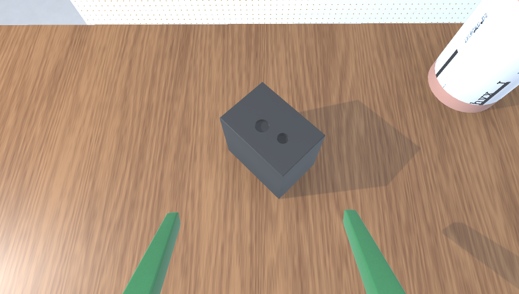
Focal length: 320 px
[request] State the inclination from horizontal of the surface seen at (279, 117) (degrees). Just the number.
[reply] 0
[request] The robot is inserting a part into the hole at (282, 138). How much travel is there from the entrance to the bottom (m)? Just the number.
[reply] 0.005
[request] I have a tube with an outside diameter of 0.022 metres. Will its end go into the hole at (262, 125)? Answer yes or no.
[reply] No.
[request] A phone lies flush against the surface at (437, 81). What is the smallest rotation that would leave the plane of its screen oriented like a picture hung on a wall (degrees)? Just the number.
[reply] 1
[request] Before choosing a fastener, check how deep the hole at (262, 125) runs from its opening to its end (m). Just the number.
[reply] 0.003
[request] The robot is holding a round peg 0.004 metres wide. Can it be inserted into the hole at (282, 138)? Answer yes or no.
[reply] Yes.
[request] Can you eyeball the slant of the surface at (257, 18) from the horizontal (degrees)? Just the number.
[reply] 90
